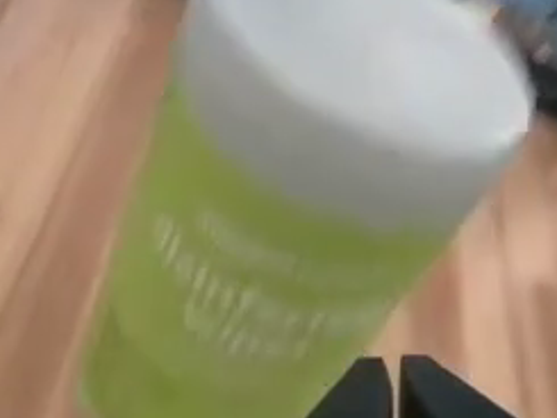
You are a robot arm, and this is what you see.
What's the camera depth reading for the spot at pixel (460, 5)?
9.8 in
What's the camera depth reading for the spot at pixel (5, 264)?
14.7 in
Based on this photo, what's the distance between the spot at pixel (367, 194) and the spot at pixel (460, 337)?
11.1 in
